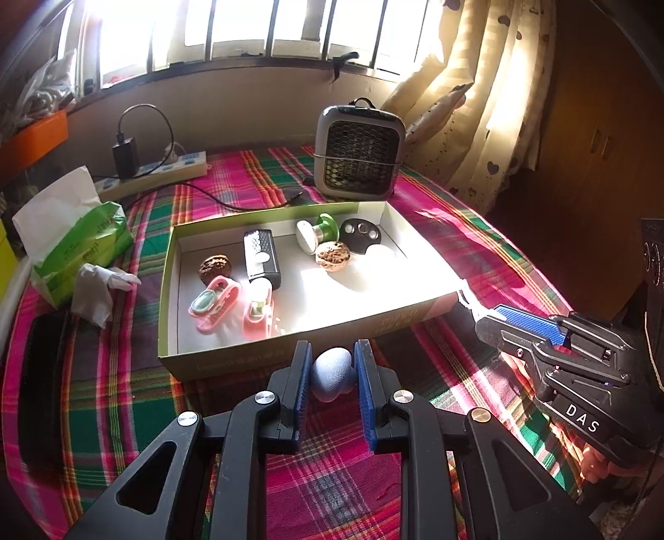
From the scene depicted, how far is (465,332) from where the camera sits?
0.699 ft

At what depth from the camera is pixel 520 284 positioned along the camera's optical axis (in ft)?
0.91

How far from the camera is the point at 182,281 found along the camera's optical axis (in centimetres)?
20.7

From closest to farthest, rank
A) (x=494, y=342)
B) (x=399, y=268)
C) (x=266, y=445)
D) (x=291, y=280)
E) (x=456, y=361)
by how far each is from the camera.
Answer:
(x=266, y=445) → (x=494, y=342) → (x=456, y=361) → (x=291, y=280) → (x=399, y=268)

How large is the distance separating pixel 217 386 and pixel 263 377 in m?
0.03

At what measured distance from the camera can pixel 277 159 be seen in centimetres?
44.9

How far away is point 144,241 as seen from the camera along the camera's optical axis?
240 mm

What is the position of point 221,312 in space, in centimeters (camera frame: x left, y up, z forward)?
(8.5, -2.3, 18.5)

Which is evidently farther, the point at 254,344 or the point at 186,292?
the point at 186,292

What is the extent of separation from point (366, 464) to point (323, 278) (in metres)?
0.16

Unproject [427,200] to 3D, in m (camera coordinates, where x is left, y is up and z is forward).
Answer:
(-0.166, 0.142, 0.402)

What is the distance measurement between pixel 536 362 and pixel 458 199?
1.382ft

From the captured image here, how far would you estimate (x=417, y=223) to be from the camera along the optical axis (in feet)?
1.10

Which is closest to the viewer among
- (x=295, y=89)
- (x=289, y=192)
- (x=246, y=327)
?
(x=246, y=327)

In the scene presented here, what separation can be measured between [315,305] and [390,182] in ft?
0.71

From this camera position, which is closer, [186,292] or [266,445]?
[266,445]

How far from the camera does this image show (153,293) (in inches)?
7.67

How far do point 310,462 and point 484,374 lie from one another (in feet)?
0.52

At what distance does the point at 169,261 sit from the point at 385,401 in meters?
0.19

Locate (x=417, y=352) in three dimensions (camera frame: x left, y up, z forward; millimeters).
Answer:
(-70, -56, 193)

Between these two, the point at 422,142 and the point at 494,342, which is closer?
the point at 494,342

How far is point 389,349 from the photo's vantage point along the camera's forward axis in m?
0.19

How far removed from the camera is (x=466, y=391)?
0.560 feet
